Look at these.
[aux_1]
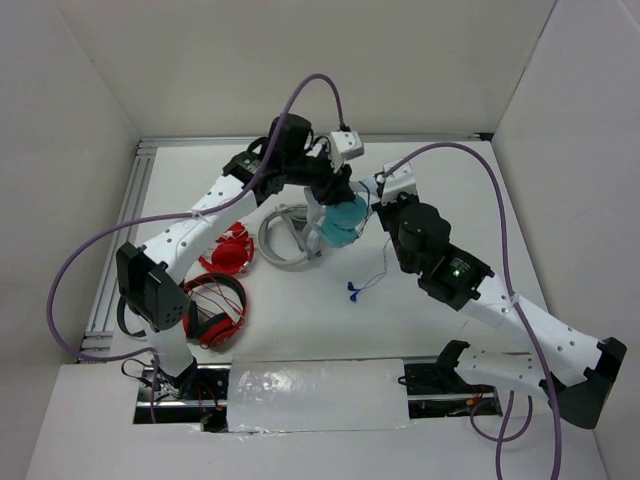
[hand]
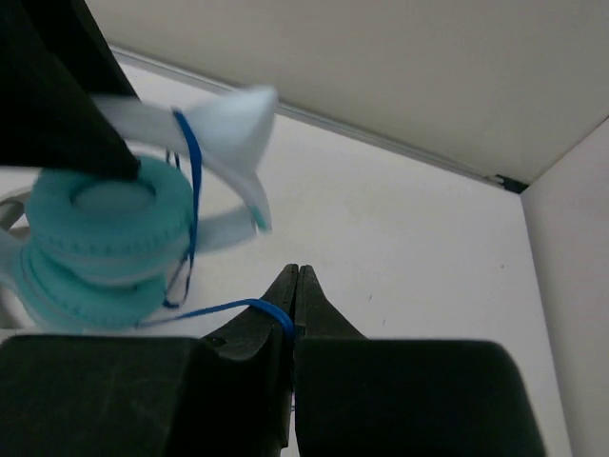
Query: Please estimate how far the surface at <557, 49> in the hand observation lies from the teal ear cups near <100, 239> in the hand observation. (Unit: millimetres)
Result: 630 millimeters.
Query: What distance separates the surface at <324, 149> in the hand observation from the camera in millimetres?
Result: 642 millimeters.
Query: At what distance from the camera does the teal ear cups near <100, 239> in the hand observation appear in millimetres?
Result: 182 millimeters.
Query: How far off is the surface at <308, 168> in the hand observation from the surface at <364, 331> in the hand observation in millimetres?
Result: 272 millimeters.
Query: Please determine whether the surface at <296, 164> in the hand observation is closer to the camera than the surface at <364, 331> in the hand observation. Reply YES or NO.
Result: NO.
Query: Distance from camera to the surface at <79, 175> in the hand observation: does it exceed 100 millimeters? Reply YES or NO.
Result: YES.
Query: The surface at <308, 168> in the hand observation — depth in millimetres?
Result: 610 millimeters.
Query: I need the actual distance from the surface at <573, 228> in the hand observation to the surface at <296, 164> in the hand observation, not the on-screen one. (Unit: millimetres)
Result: 460 millimeters.
